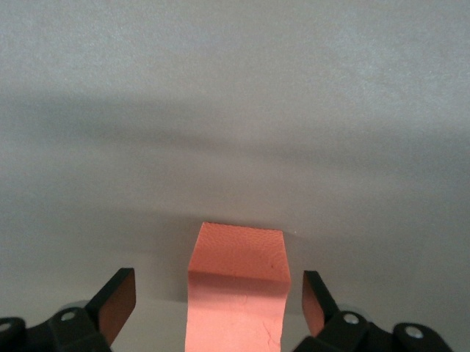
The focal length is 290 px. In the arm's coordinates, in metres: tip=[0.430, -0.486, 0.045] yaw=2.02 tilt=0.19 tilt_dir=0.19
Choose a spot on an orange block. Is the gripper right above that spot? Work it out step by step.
Orange block: at (236, 287)
Where the gripper would land: (219, 286)
Gap right in the image ≈ 0.011 m
Gap up in the image ≈ 0.006 m
Image right, in the arm's axes = (cos(yaw), sin(yaw)) = (cos(2.02), sin(2.02)) = (-0.434, 0.901)
Image up, in the arm's axes = (-sin(yaw), cos(yaw)) = (-0.901, -0.434)
Move = gap right × image right + gap up × image up = 0.011 × (-0.434, 0.901) + 0.006 × (-0.901, -0.434) = (-0.010, 0.007) m
New position = tip + move = (0.430, -0.486) + (-0.010, 0.007) = (0.420, -0.479) m
Distance to move = √((-0.010)² + 0.007²) = 0.012 m
Lined up (within 0.02 m)? 0.012 < 0.02, so yes
